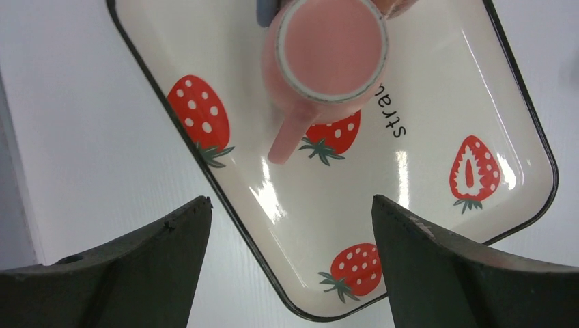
(1) In this picture, how far from the camera is the surface at (51, 73)? No need to be exact.
Solution: 244 millimetres
(2) Pick the farther one: the pink mug seen at (332, 51) or the strawberry tray seen at (437, 82).
Solution: the strawberry tray
(3) Let me know whether the surface at (425, 227) is farther from the camera than 200 millimetres.
Solution: no
(4) What's the camera depth reading for the surface at (156, 51)? No need to be exact.
Solution: 239 millimetres
(5) So how far away from us is the surface at (560, 49) in this picture? No need to be exact.
Solution: 247 millimetres
(6) How far are the pink mug seen at (332, 51) and the surface at (560, 49) from each other? No need to be exact.
Solution: 234 millimetres
